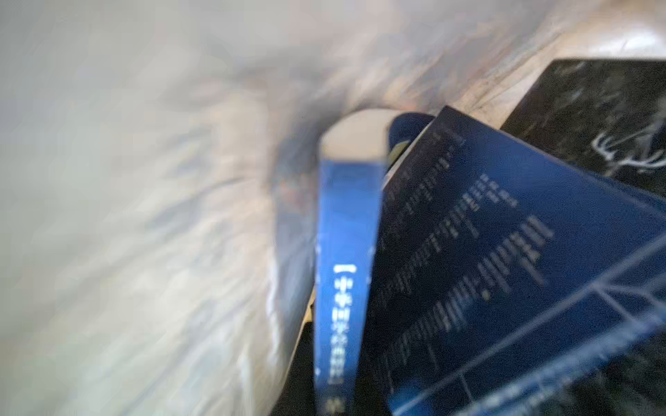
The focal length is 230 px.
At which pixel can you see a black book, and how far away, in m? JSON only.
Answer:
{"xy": [594, 119], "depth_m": 0.120}

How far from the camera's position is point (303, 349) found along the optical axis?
0.076 metres

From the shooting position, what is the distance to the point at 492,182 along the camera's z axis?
0.086 metres

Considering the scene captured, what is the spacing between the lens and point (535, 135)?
5.60 inches

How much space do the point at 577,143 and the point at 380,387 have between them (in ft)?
0.505

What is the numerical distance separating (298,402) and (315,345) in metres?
0.017

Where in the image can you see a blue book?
(346, 234)

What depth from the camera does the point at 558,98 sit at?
13.7cm

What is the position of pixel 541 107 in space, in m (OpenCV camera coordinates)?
(0.131, -0.056, 0.143)

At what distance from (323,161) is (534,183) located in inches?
3.03

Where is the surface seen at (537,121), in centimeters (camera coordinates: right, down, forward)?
(12.8, -4.8, 14.3)

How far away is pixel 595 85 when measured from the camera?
12.4 centimetres

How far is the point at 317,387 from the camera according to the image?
6.0 cm

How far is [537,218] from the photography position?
0.075 metres

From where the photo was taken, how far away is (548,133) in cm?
13.6
